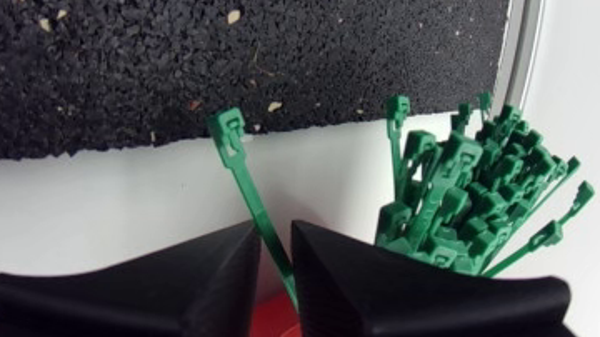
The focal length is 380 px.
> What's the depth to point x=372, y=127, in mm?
204
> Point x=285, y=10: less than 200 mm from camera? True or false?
True.
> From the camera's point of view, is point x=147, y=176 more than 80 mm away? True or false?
True.
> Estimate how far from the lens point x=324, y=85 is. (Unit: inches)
6.0
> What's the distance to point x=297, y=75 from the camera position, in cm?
13.8
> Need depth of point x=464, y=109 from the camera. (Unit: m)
0.161
